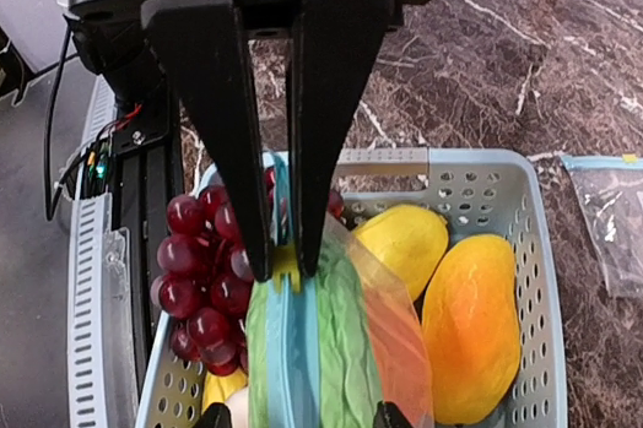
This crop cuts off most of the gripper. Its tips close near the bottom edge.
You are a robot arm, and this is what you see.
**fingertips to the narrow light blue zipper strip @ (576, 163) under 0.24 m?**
No

